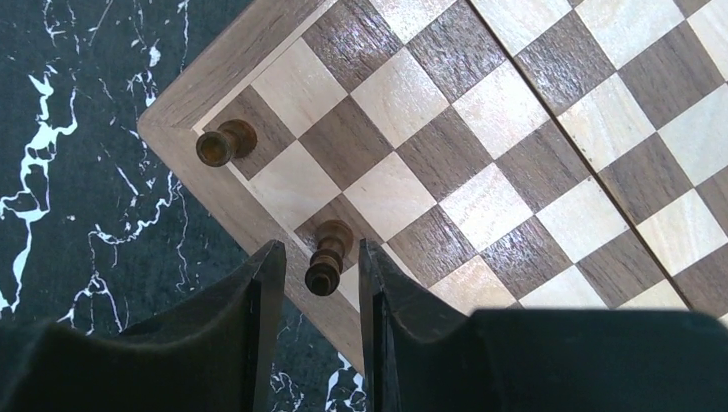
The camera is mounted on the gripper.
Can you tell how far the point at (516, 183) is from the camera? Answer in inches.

7.5 in

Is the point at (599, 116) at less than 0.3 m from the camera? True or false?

True

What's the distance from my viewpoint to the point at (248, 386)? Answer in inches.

3.7 in

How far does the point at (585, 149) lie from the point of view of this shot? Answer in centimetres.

18.5 cm

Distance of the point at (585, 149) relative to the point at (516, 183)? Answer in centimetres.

3.1 cm

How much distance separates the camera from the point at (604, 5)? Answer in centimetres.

16.9 cm

